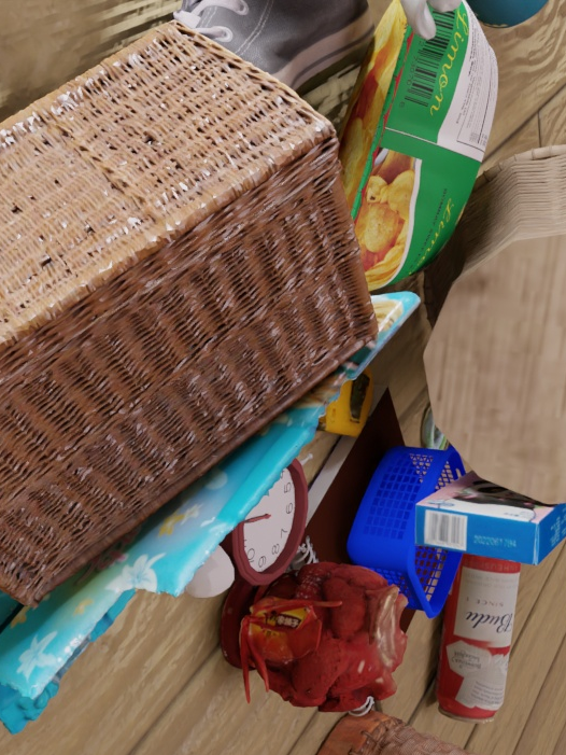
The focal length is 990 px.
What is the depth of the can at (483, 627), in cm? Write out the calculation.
Opposite edges: (486, 557), (467, 720)
Real span ≈ 15.7 cm
Span in the image = √((486 − 467)² + (720 − 557)²) = 164 px
Depth = focal length × real span / span in the image = 990 × 15.7 / 164 = 94.8 cm
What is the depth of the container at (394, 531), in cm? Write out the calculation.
Opposite edges: (409, 446), (410, 609)
Real span ≈ 12.3 cm
Span in the image = √((410 − 409)² + (609 − 446)²) = 163 px
Depth = focal length × real span / span in the image = 990 × 12.3 / 163 = 74.7 cm
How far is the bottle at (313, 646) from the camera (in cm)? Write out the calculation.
Opposite edges: (220, 637), (406, 637)
Real span ≈ 11.7 cm
Span in the image = 406 − 220 = 186 px
Depth = focal length × real span / span in the image = 990 × 11.7 / 186 = 62.3 cm
